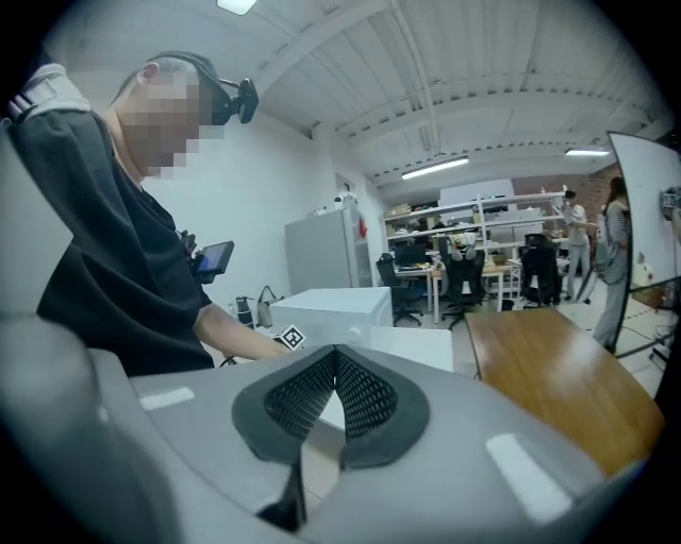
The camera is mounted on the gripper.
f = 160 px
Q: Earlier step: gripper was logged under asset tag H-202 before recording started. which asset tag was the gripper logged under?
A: The gripper was logged under asset tag H-202.
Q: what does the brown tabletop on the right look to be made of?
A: It looks like wood or a wood-look laminate.
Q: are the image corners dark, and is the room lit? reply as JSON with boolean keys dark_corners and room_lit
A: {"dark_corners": true, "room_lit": true}
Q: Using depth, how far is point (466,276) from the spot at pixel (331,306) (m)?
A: 1.93 meters
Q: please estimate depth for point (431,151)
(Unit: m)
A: 2.35 meters
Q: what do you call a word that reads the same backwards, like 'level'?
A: A palindrome
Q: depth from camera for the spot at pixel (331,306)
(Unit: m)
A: 0.54 meters
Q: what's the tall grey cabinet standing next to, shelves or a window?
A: The tall grey cabinet stands next to the shelves.
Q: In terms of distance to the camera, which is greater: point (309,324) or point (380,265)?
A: Point (380,265)
